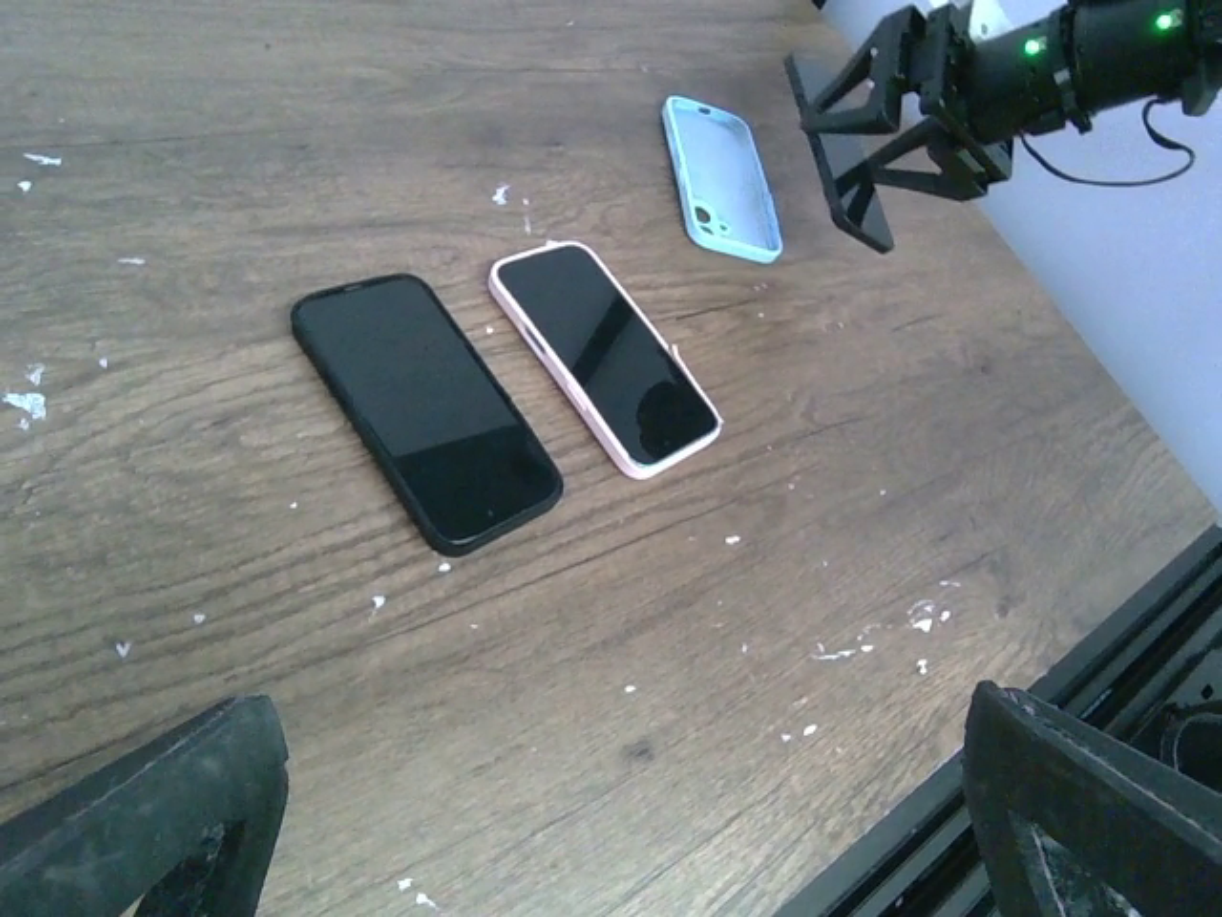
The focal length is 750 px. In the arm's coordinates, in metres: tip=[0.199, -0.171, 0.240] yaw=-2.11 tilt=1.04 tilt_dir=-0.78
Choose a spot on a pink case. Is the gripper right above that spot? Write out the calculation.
Pink case: at (634, 469)
Spot straight below the gripper: (388, 862)
Offset right in the image ~ 0.098 m
Offset up in the image ~ 0.188 m
Image right, in the arm's axes = (cos(yaw), sin(yaw)) = (cos(-2.11), sin(-2.11)) = (-0.513, -0.858)
Image up, in the arm's axes = (-sin(yaw), cos(yaw)) = (0.858, -0.513)
Move = offset right * image right + offset up * image up = 0.098 * (-0.513, -0.858) + 0.188 * (0.858, -0.513) = (0.111, -0.181) m
Target = tip + move = (0.199, -0.171) + (0.111, -0.181) = (0.310, -0.352) m
Length of the move = sqrt(0.111**2 + (-0.181)**2) = 0.212 m
Lined up (within 0.02 m)? 0.212 >= 0.02, so no
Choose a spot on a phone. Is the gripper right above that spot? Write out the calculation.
Phone: at (461, 457)
Spot straight below the gripper: (388, 862)
Offset right in the image ~ 0.006 m
Offset up in the image ~ 0.171 m
Image right, in the arm's axes = (cos(yaw), sin(yaw)) = (cos(-2.11), sin(-2.11)) = (-0.513, -0.858)
Image up, in the arm's axes = (-sin(yaw), cos(yaw)) = (0.858, -0.513)
Move = offset right * image right + offset up * image up = 0.006 * (-0.513, -0.858) + 0.171 * (0.858, -0.513) = (0.144, -0.093) m
Target = tip + move = (0.199, -0.171) + (0.144, -0.093) = (0.343, -0.264) m
Length of the move = sqrt(0.144**2 + (-0.093)**2) = 0.171 m
Lined up (within 0.02 m)? 0.171 >= 0.02, so no
